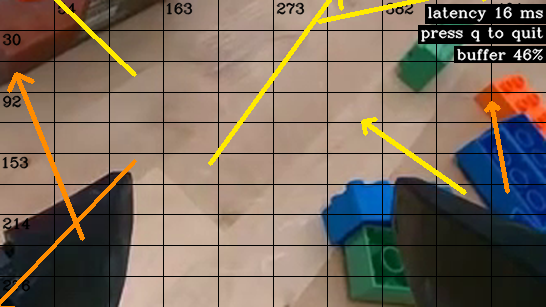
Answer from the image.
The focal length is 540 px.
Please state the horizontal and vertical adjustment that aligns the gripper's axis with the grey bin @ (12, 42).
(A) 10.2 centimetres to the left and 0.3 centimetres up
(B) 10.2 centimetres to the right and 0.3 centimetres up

(A)

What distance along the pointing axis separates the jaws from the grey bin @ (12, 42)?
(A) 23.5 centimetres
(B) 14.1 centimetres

(B)

